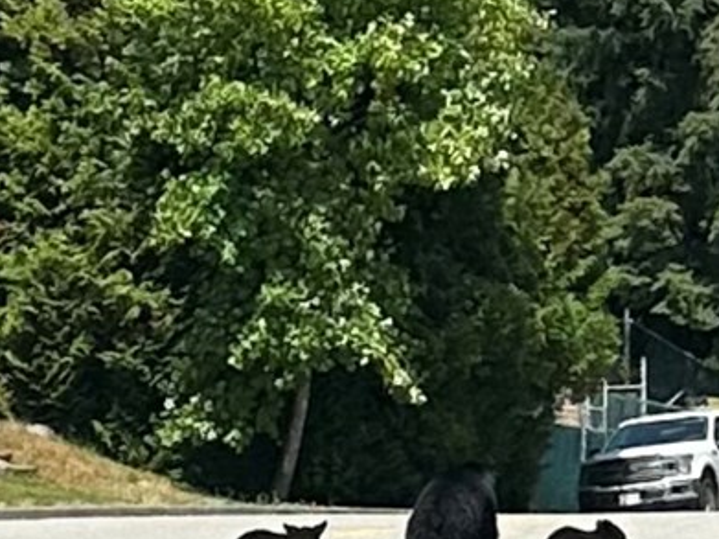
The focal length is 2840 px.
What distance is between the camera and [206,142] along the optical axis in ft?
148

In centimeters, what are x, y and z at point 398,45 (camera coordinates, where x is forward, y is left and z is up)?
(4398, -60, 348)

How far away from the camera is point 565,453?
59404mm

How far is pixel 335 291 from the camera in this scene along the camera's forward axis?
149 feet

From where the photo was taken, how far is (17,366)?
49.4 metres

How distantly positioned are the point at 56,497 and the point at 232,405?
6544 millimetres

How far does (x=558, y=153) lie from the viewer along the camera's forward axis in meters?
61.9

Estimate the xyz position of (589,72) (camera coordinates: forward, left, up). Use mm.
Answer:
(70508, -5726, 4905)

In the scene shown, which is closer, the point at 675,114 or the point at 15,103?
the point at 15,103

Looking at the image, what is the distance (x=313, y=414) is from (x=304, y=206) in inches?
221

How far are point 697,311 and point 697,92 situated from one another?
5.90m

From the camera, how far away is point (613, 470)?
38796 millimetres

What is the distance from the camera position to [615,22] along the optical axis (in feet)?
232

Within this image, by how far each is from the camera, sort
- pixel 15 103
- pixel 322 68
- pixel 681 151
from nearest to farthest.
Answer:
pixel 322 68, pixel 15 103, pixel 681 151

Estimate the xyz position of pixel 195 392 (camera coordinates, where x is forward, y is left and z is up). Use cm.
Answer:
(4712, 271, -204)

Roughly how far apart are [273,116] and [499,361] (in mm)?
7879

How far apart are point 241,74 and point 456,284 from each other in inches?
231

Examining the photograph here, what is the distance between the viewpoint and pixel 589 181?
63.0m

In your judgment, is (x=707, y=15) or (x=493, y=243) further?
(x=707, y=15)

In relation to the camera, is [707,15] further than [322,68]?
Yes

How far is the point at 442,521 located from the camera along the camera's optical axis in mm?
18978

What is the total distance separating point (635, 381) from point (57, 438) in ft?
69.4

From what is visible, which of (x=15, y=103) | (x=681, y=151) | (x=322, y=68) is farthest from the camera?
(x=681, y=151)
